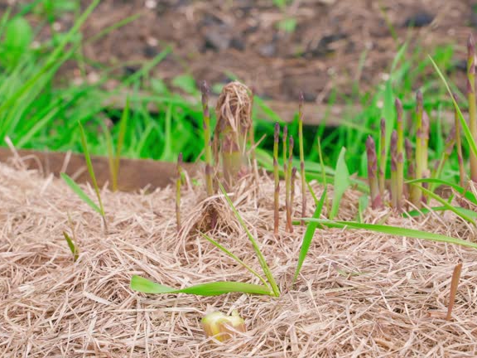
> Q: distance between the green grass blade seen at (x=408, y=234) and the green asparagus stalk seen at (x=472, y=105) in centimeters? Answer in a sentence.
The distance of the green grass blade seen at (x=408, y=234) from the green asparagus stalk seen at (x=472, y=105) is about 22.8cm.
> How long is the green asparagus stalk seen at (x=472, y=105) please in centimeters? Answer in a sentence.
At its longest, the green asparagus stalk seen at (x=472, y=105) measures roughly 18.2cm.
